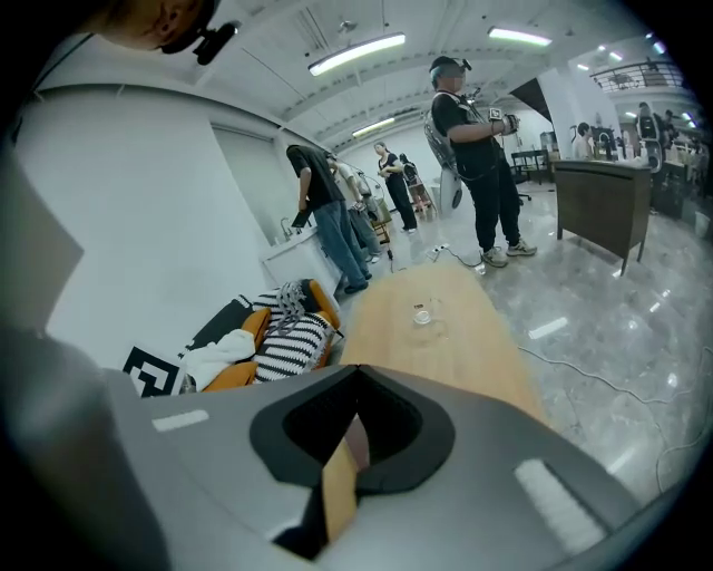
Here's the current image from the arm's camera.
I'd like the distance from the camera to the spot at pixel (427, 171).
371.0 centimetres

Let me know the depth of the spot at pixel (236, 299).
105.6 centimetres

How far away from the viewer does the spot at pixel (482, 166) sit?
76.8 centimetres

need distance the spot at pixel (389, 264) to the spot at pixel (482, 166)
139.1 centimetres

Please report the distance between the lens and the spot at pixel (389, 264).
200.8 centimetres

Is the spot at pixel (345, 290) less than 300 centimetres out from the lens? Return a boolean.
true

